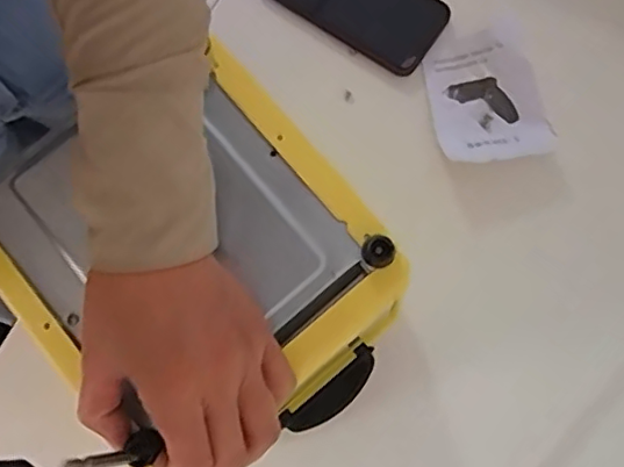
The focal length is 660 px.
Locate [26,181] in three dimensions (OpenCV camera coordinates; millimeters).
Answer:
(-166, -30, 399)

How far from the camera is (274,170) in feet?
1.277

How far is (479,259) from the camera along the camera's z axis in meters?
0.563

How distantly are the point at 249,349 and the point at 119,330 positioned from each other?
0.064 meters

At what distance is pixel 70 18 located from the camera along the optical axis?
0.989ft

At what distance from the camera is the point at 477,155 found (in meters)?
0.538

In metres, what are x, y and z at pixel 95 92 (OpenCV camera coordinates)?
(-0.099, -0.065, 0.310)

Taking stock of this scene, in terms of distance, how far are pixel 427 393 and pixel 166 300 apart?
28.5 centimetres

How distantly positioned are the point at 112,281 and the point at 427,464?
1.085 ft

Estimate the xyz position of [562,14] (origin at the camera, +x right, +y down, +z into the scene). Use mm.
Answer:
(232, -202, 588)

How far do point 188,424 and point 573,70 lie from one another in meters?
0.444

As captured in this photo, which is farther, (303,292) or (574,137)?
(574,137)

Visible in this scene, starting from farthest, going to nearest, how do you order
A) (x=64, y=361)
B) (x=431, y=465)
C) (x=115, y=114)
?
(x=431, y=465) > (x=64, y=361) > (x=115, y=114)

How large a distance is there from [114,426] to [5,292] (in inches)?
4.09

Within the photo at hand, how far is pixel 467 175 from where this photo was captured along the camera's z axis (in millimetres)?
542

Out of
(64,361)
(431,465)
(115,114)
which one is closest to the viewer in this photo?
(115,114)

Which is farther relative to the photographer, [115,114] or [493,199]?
[493,199]

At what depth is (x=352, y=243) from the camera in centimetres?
37.7

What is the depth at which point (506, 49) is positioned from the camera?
1.758ft

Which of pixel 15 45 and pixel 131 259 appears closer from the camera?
pixel 131 259

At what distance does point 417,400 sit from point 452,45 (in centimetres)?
30.5

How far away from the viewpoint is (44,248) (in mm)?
394

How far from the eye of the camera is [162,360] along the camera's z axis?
0.318 m
